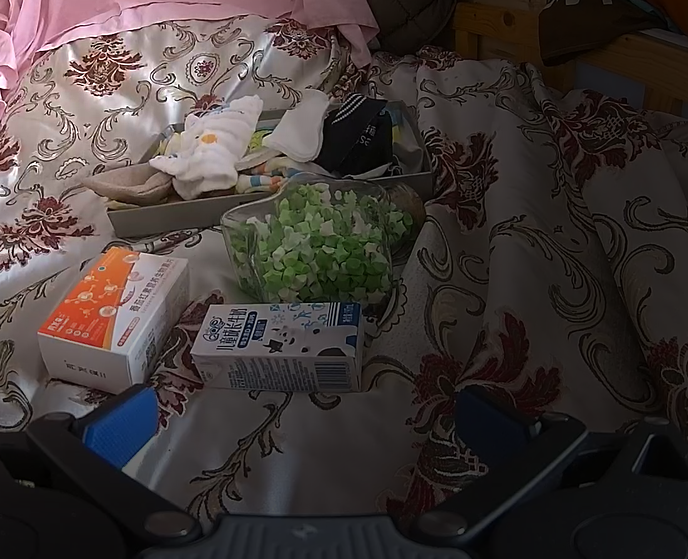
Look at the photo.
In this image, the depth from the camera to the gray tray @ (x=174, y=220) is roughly 469 mm.
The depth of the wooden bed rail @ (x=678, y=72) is 371 mm.
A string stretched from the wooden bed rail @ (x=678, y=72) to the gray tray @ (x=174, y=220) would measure 578 mm.
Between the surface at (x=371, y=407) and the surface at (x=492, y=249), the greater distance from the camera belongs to the surface at (x=492, y=249).
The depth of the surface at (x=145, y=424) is 106 mm.
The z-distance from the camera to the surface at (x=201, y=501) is 235 mm.
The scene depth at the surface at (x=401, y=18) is 794 mm.
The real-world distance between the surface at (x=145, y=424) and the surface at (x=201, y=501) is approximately 160 mm.
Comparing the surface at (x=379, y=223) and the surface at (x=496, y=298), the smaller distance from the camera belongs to the surface at (x=496, y=298).
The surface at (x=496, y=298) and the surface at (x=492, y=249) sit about 61 mm from each other.
